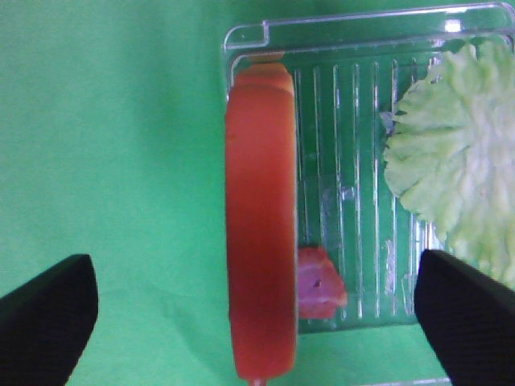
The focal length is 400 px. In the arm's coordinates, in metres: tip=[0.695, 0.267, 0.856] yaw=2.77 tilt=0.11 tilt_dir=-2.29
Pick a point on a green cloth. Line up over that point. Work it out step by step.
Green cloth: at (113, 100)
Spot straight below the gripper: (255, 279)
Offset right in the image ≈ -0.076 m
Offset up in the image ≈ 0.042 m
Image right, in the arm's axes = (cos(yaw), sin(yaw)) = (cos(2.77), sin(2.77)) = (-0.932, 0.363)
Image up, in the arm's axes = (-sin(yaw), cos(yaw)) = (-0.363, -0.932)
Move = offset right × image right + offset up × image up = -0.076 × (-0.932, 0.363) + 0.042 × (-0.363, -0.932) = (0.056, -0.067) m
New position = tip + move = (0.695, 0.267) + (0.056, -0.067) = (0.751, 0.200) m
Distance to move = √(0.056² + (-0.067)²) = 0.087 m
Lined up already (within 0.02 m)? 0.087 ≥ 0.02, so no
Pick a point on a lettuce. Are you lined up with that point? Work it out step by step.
Lettuce: at (449, 153)
Spot straight below the gripper: (255, 279)
Offset right in the image ≈ 0.113 m
Offset up in the image ≈ 0.018 m
Image right, in the arm's axes = (cos(yaw), sin(yaw)) = (cos(2.77), sin(2.77)) = (-0.932, 0.363)
Image up, in the arm's axes = (-sin(yaw), cos(yaw)) = (-0.363, -0.932)
Move = offset right × image right + offset up × image up = 0.113 × (-0.932, 0.363) + 0.018 × (-0.363, -0.932) = (-0.112, 0.024) m
New position = tip + move = (0.695, 0.267) + (-0.112, 0.024) = (0.583, 0.291) m
Distance to move = √((-0.112)² + 0.024²) = 0.115 m
Lined up (within 0.02 m)? 0.115 ≥ 0.02, so no
